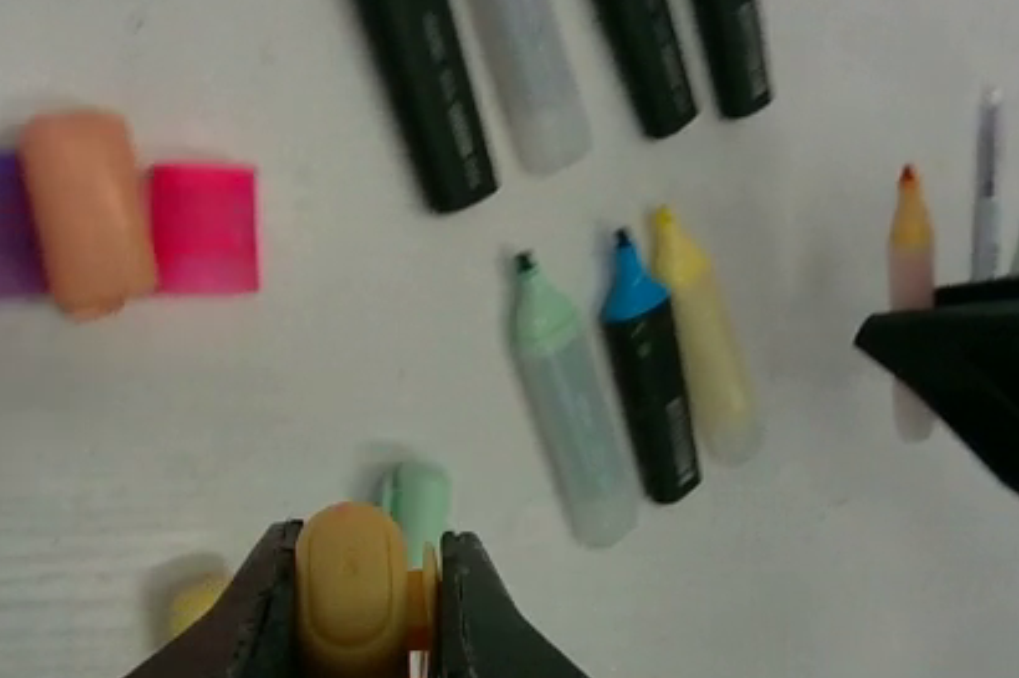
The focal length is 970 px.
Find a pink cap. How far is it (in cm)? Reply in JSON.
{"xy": [205, 229], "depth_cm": 22.4}
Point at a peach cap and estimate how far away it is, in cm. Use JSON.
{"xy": [88, 212], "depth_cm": 20.4}
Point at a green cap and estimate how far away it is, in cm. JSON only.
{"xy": [413, 502], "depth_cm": 26.4}
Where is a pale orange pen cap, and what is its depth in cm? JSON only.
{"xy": [344, 592], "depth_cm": 11.6}
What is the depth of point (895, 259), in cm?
35.3
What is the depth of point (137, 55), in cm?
22.4
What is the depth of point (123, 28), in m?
0.221
